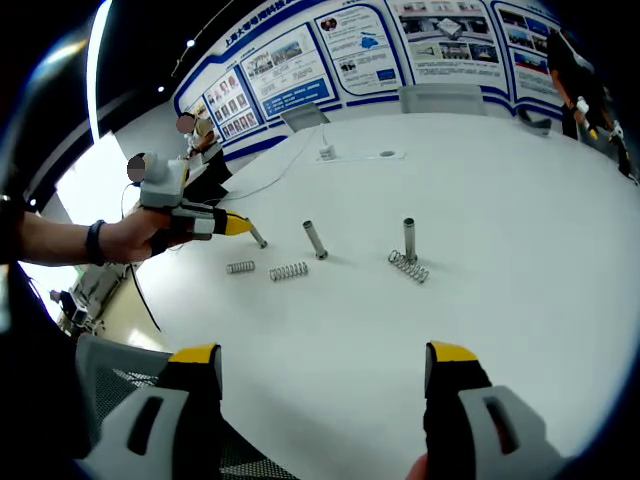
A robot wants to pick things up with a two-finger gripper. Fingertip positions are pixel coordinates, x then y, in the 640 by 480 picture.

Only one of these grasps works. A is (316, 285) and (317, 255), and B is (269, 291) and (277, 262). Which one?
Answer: B

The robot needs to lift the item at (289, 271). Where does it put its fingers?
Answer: [[271, 291], [276, 262]]

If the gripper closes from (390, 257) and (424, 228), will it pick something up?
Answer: Yes

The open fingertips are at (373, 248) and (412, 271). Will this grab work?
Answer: No

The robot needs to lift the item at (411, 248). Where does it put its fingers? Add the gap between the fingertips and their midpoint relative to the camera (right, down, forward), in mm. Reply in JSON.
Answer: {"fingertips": [[383, 246], [435, 248]], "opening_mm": 59, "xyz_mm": [92, 0, 215]}

